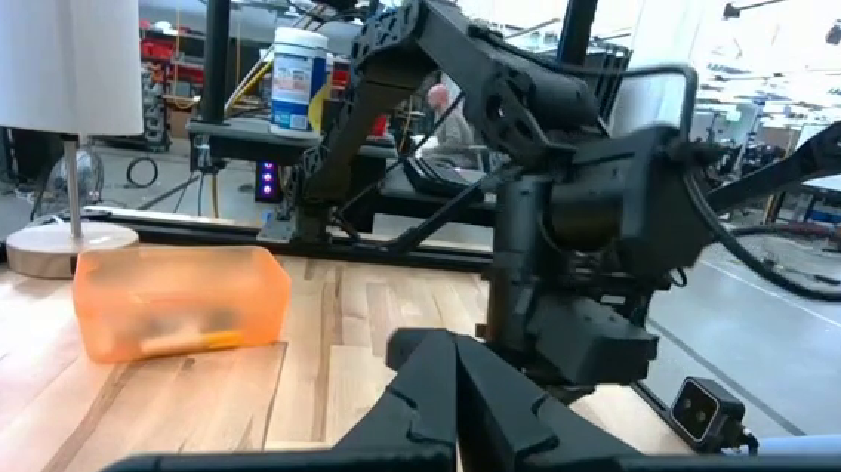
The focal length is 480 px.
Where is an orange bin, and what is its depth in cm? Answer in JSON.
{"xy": [168, 301], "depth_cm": 42.0}
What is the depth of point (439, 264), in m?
0.77
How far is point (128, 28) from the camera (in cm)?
51.1
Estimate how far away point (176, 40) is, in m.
3.53
